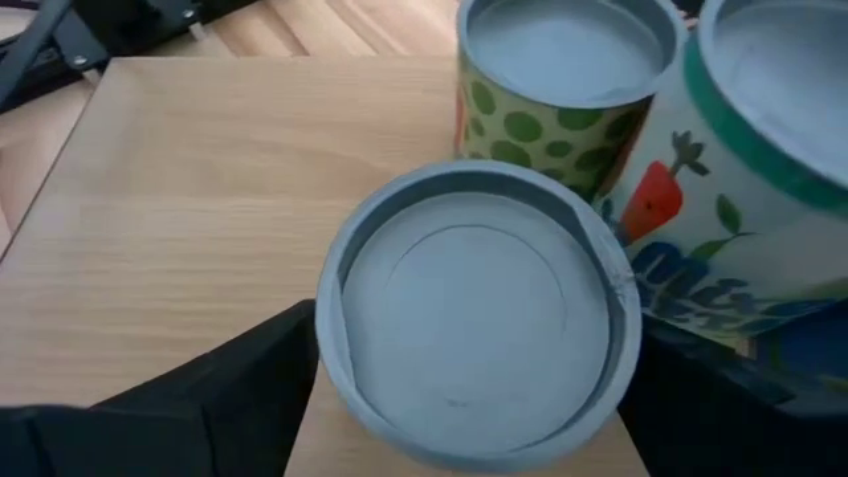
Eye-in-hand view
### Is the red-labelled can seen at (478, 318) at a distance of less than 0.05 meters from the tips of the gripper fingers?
Yes.

